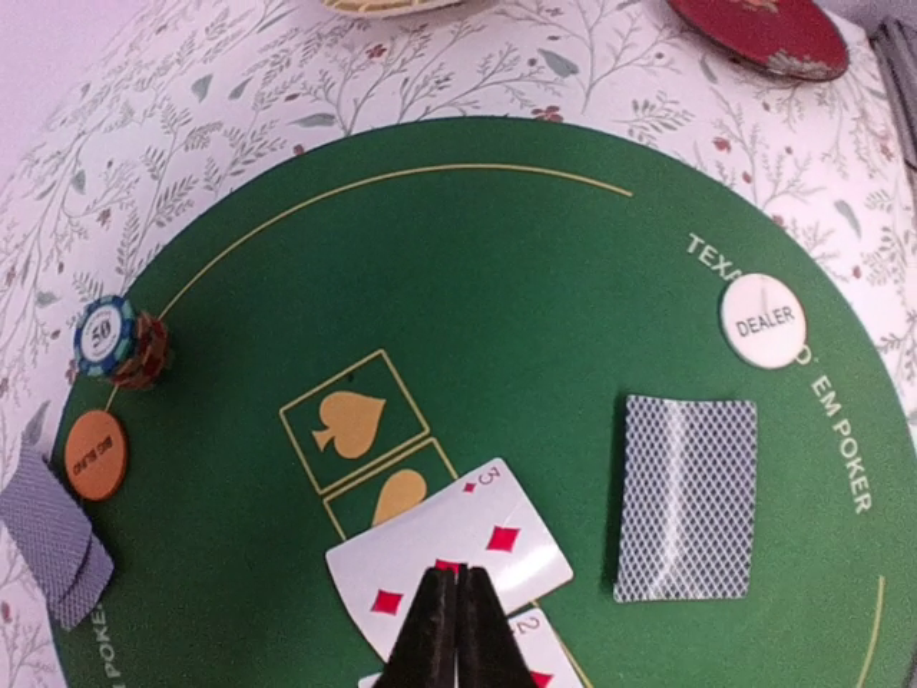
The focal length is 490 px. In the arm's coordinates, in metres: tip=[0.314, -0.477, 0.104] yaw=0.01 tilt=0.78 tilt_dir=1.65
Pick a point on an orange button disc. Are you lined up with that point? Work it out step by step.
Orange button disc: at (96, 443)
Where the gripper would land if lowered straight down: (472, 547)
Error right in the image: about -0.197 m
Error up in the image: about 0.034 m
Image right, in the arm's axes = (cos(yaw), sin(yaw)) = (cos(0.01), sin(0.01)) = (1.000, 0.010)
Image up, in the arm's axes = (-sin(yaw), cos(yaw)) = (-0.010, 1.000)
Move = error right * image right + error up * image up = -0.197 * (1.000, 0.010) + 0.034 * (-0.010, 1.000) = (-0.197, 0.032) m
New position = tip + move = (0.314, -0.477) + (-0.197, 0.032) = (0.117, -0.445) m
Distance to move = sqrt((-0.197)^2 + 0.032^2) = 0.200 m
Lined up (within 0.02 m)? 0.200 >= 0.02, so no
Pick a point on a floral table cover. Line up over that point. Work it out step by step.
Floral table cover: at (205, 92)
Where the gripper would land if lowered straight down: (472, 547)
Error right in the image: about -0.186 m
Error up in the image: about 0.280 m
Image right, in the arm's axes = (cos(yaw), sin(yaw)) = (cos(0.01), sin(0.01)) = (1.000, 0.010)
Image up, in the arm's axes = (-sin(yaw), cos(yaw)) = (-0.010, 1.000)
Move = error right * image right + error up * image up = -0.186 * (1.000, 0.010) + 0.280 * (-0.010, 1.000) = (-0.189, 0.278) m
New position = tip + move = (0.314, -0.477) + (-0.189, 0.278) = (0.125, -0.199) m
Distance to move = sqrt((-0.189)^2 + 0.278^2) = 0.336 m
Lined up before the move (within 0.02 m)? 0.336 >= 0.02, so no
